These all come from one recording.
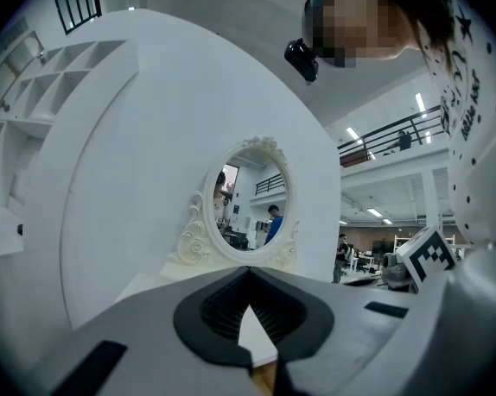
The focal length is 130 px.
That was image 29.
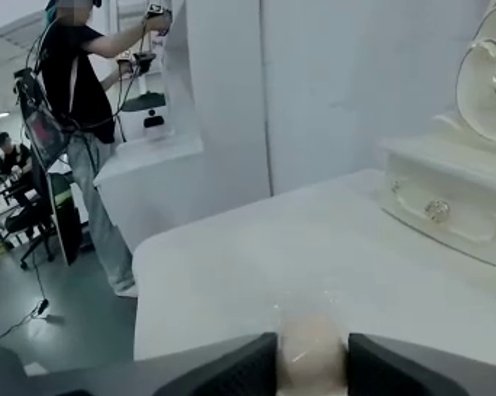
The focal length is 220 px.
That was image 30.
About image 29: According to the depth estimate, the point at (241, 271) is 9.7 centimetres from the camera.
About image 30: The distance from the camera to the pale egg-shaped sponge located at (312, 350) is 8.5 centimetres.
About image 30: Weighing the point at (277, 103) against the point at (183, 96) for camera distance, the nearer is the point at (277, 103).
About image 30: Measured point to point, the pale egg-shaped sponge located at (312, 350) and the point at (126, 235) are 80.9 centimetres apart.
